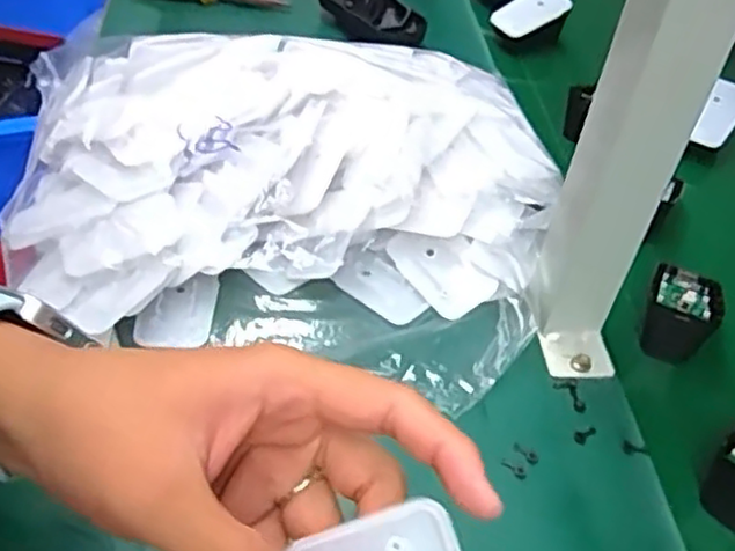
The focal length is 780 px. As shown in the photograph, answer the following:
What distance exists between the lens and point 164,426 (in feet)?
0.75

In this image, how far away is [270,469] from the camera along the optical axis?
0.879ft

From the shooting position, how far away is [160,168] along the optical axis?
0.48 m

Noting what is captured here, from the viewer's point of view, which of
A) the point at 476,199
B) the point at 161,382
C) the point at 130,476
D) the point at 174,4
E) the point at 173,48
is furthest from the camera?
the point at 174,4

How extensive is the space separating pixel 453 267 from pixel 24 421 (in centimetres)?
30.0

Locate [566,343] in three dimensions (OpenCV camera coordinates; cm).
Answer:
(12.0, 4.1, 47.2)

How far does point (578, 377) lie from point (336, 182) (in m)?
0.20

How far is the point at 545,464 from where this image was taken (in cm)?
41.1

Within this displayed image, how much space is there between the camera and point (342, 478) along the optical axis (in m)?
0.26

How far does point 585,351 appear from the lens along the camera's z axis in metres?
0.47

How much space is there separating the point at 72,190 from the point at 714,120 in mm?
491

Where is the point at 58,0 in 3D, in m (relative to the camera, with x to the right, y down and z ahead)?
(-0.410, -0.364, 1.050)

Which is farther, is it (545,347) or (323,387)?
(545,347)

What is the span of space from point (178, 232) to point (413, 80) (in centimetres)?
18.8

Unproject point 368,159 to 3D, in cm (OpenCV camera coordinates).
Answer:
(0.1, -7.5, 51.1)

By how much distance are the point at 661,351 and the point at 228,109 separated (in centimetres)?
31.5

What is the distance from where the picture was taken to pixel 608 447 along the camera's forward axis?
16.61 inches

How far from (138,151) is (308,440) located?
0.29 metres

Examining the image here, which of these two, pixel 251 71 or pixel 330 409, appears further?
pixel 251 71

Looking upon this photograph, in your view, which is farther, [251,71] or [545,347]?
[251,71]

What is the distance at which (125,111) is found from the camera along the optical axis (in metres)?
0.51

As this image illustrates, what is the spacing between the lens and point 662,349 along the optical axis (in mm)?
491

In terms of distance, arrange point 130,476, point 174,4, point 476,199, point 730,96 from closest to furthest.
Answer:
point 130,476, point 476,199, point 730,96, point 174,4
